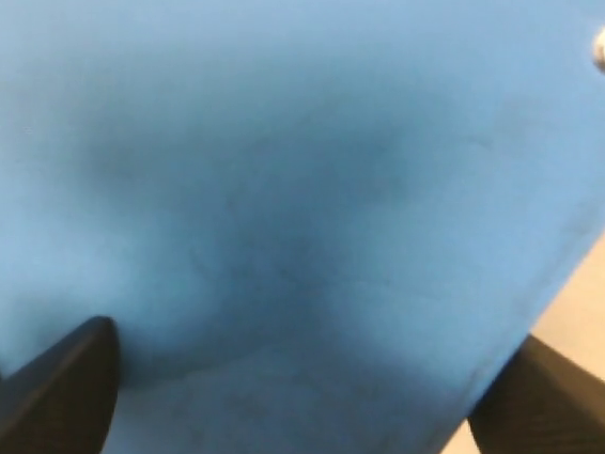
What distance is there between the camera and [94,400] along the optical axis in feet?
0.335

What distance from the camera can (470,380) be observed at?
0.356ft

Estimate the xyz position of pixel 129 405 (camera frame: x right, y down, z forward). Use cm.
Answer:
(-3.9, 4.0, 12.0)

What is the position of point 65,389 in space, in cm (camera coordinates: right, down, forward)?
(-4.1, 2.8, 9.1)

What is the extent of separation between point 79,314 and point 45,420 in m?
0.036

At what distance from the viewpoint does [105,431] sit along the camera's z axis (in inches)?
4.24

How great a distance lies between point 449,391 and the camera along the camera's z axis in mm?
110

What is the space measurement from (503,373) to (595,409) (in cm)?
1.9

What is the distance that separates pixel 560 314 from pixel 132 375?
0.490 ft

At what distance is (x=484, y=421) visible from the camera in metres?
0.106

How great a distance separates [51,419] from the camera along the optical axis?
0.086m

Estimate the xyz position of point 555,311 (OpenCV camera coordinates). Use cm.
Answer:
(9.1, 3.0, 19.5)

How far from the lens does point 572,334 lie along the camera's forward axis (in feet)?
0.612

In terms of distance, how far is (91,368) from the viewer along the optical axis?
100 mm

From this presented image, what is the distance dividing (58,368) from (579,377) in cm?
8.7

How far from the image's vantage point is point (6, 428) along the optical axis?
0.242ft
